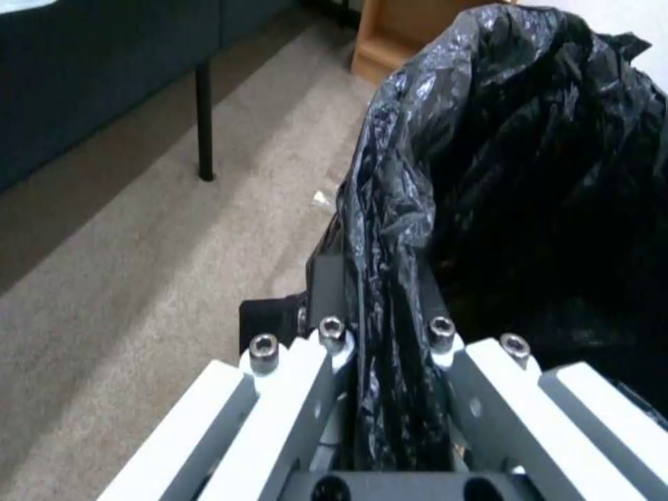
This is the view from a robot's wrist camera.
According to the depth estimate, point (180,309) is 476 mm from the camera.
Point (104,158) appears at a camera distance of 607 mm.
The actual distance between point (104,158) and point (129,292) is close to 250 mm.
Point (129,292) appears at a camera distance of 471 mm.
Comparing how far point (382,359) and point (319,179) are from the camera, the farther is point (319,179).
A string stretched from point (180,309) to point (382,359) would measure 442 mm.
